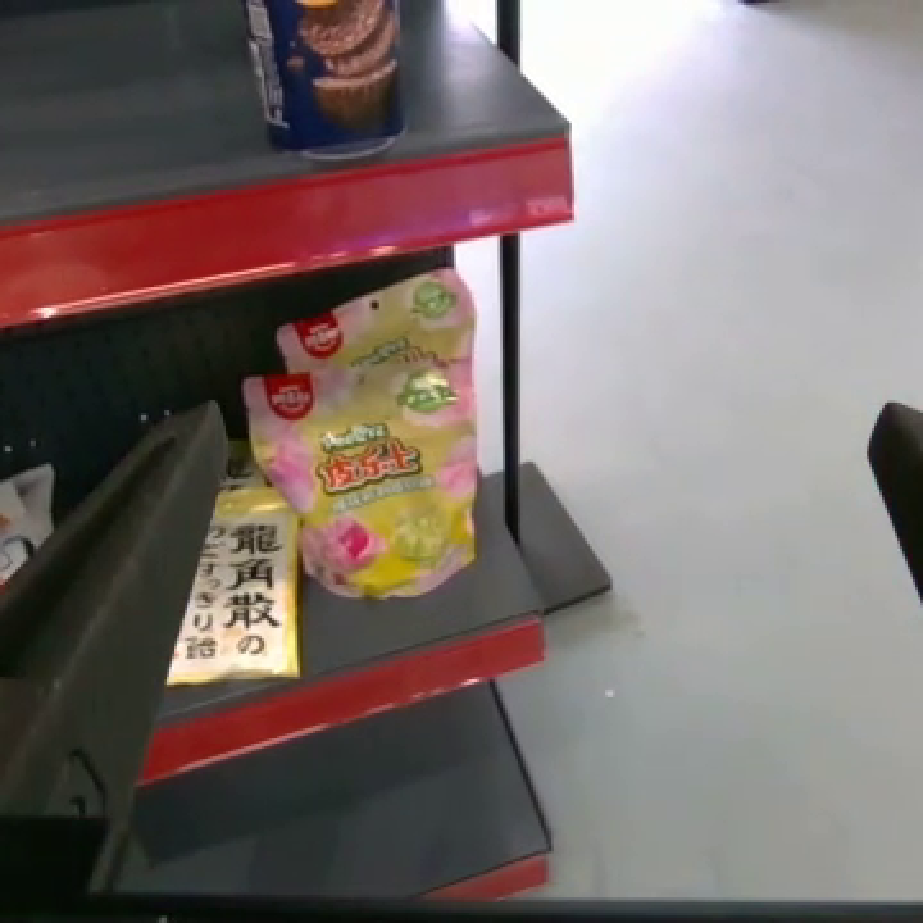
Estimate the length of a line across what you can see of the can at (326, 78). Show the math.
Actual size ≈ 6.1 cm
Endpoints: (257, 78), (398, 78)
Size in pixels = 398 - 257 = 141 px
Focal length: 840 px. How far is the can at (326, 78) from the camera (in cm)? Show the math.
Distance = focal length · actual size / size in pixels = 840 · 6.1 / 141 = 36.3 cm
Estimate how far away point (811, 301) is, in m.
1.847
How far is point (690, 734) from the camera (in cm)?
117.8
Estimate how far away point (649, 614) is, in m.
1.312
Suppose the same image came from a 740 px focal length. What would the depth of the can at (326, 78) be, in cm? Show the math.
Distance = focal length · actual size / size in pixels = 740 · 6.1 / 141 = 32.0 cm
